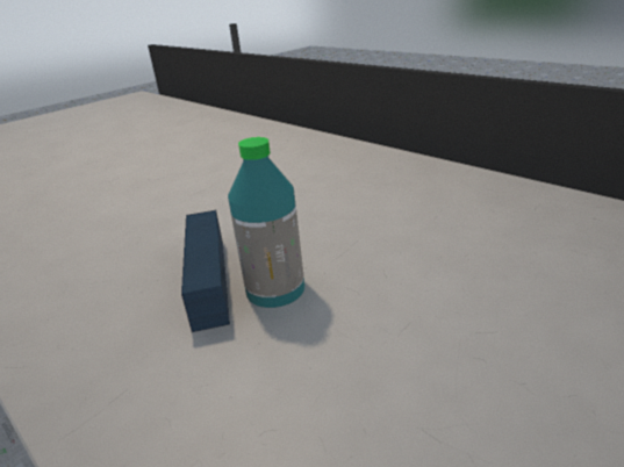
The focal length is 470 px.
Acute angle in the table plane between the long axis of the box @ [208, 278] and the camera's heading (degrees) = 9°
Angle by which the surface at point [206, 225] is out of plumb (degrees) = 90°
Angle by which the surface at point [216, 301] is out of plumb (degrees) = 0°
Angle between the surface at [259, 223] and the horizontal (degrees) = 90°
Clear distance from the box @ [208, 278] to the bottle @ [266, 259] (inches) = 0.8 in
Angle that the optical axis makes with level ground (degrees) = 30°
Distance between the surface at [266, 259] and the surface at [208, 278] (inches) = 2.5 in
